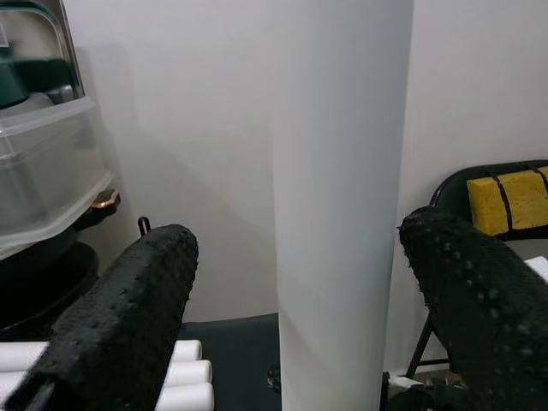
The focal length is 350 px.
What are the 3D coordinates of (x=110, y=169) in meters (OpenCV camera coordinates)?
(-0.359, -0.072, 0.736)

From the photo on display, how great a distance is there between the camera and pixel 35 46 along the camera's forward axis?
22.67 inches

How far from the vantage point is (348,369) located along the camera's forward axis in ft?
0.341

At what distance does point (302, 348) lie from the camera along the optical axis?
105mm

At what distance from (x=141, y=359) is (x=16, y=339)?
543 millimetres

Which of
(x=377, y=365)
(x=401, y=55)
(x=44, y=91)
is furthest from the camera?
(x=44, y=91)

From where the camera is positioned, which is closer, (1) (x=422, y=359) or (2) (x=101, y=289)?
(2) (x=101, y=289)

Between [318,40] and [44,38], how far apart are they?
68.3cm

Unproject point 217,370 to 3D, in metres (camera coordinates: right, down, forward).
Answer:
(-0.061, 0.166, 0.342)

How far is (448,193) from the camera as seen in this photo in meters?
0.749

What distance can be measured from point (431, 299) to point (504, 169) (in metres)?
0.807

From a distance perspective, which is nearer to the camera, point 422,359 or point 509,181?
point 509,181

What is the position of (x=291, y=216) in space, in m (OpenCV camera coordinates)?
(0.003, 0.003, 0.094)

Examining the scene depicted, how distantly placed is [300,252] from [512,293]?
50 mm

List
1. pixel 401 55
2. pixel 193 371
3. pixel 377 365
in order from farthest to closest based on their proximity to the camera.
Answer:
1. pixel 193 371
2. pixel 377 365
3. pixel 401 55

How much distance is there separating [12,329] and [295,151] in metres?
0.550

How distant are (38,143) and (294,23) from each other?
1.627 ft

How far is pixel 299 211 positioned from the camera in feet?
0.304

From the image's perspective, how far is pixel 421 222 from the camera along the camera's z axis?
0.088m

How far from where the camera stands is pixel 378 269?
98 mm

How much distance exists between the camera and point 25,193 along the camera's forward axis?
43.1 cm

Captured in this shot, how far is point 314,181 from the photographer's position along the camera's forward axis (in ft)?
0.289

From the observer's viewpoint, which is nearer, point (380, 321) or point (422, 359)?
point (380, 321)
